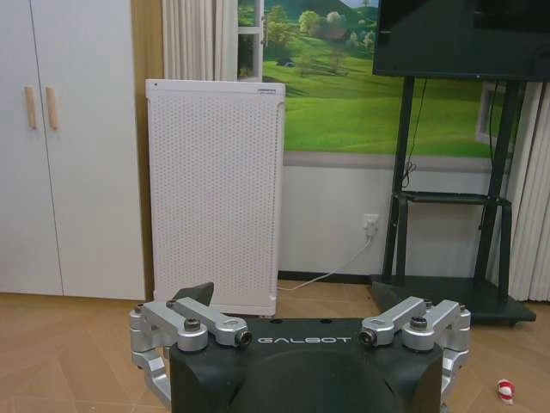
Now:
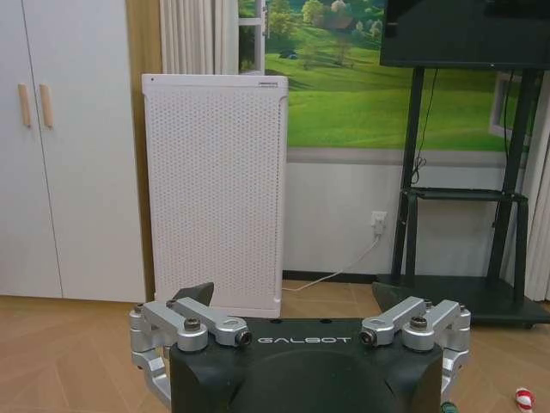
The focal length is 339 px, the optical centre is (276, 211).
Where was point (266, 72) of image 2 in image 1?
[264, 79]
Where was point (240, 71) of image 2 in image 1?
[238, 78]
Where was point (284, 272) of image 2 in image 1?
[280, 272]
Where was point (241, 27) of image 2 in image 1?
[240, 35]
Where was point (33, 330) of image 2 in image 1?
[34, 327]
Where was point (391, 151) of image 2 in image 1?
[383, 156]
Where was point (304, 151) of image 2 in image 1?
[300, 155]
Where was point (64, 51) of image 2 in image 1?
[70, 56]
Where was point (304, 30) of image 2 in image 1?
[301, 39]
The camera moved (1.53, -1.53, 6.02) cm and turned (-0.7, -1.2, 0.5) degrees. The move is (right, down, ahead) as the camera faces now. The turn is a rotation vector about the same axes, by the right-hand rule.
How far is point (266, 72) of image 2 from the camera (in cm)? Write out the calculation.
Match in image 1: (264, 79)
Lens distortion: small
Corrected for the turn = (264, 79) rotated by (0.7, 1.2, -0.5) degrees = (270, 74)
Parallax in x = 270 - 266 = 4 px, too small to triangulate
Depth by eye ~ 170.9 cm
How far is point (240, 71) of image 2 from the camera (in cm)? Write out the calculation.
Match in image 1: (238, 78)
Lens distortion: small
Corrected for the turn = (238, 78) rotated by (0.7, 1.2, -0.5) degrees = (244, 74)
Parallax in x = 244 - 240 = 4 px, too small to triangulate
Depth by eye ~ 171.5 cm
